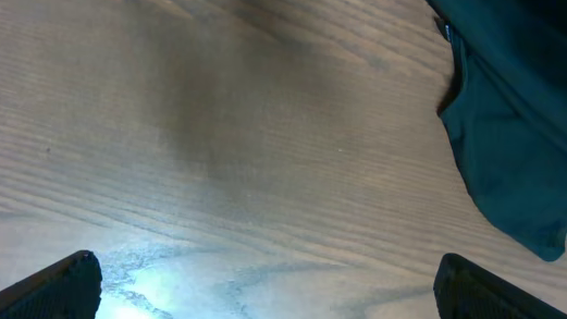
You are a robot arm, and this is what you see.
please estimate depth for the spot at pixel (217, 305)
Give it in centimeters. Around 28.1 cm
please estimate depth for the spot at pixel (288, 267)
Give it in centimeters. Around 29.8 cm
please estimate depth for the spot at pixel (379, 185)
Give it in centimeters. Around 32.3 cm
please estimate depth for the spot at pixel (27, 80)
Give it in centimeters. Around 25.5 cm
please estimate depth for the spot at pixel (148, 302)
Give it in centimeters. Around 26.9 cm
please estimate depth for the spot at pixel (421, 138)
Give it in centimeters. Around 33.7 cm
